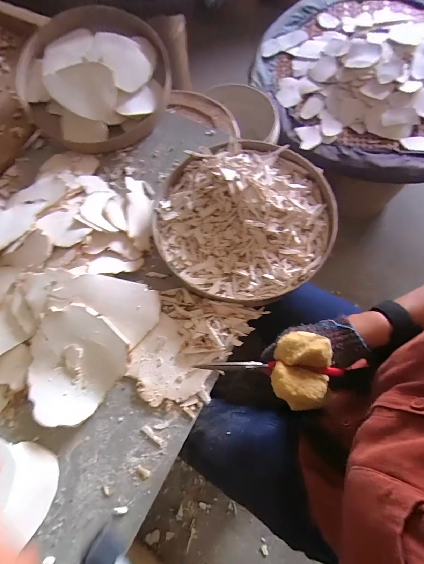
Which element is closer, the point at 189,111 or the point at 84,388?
the point at 84,388

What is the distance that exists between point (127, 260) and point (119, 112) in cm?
30.7

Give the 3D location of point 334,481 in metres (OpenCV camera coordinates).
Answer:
(0.146, 0.238, 0.330)

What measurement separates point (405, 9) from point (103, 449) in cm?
136.8

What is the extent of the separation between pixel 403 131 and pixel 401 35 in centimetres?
31.3

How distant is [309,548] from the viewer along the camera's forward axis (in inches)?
15.43

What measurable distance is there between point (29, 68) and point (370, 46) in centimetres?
85.4

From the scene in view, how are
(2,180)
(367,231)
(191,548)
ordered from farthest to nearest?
(367,231), (191,548), (2,180)

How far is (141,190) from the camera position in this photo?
1.720ft

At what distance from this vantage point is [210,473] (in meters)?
0.46

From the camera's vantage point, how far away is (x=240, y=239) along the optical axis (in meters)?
0.46

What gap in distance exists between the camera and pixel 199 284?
457 mm

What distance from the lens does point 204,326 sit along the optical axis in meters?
0.43

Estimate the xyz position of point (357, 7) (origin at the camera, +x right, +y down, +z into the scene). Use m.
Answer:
(0.430, -0.812, 0.818)

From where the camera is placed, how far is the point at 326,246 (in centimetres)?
44.7

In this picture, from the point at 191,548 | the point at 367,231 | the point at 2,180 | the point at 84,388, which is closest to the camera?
the point at 84,388

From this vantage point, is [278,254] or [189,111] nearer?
[278,254]

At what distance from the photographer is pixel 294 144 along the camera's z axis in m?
0.82

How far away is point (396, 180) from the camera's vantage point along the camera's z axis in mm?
787

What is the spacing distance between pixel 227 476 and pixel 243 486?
30 mm

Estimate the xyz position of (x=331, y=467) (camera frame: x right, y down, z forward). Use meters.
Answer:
(0.152, 0.234, 0.350)

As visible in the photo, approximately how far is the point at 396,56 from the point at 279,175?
604mm
